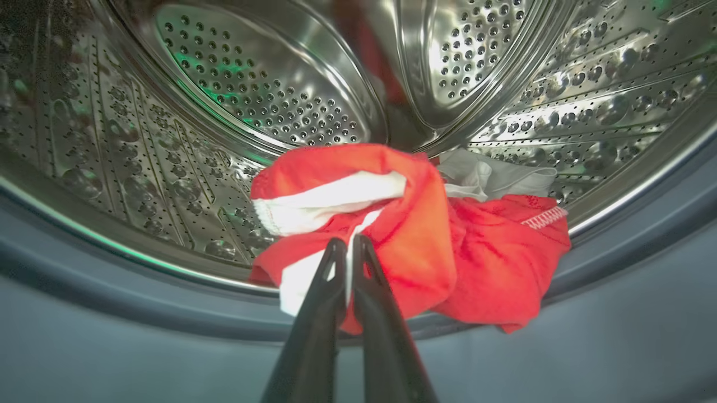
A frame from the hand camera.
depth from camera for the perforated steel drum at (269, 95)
Roughly 0.355 m from the viewpoint.
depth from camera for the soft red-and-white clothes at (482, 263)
Roughly 0.124 m from the viewpoint.
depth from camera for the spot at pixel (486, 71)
Roughly 0.331 m from the viewpoint.
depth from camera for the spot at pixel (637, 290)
Roughly 0.109 m from the viewpoint.
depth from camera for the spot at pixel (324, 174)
Roughly 0.117 m from the viewpoint.
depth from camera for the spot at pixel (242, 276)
Roughly 0.158 m from the viewpoint.
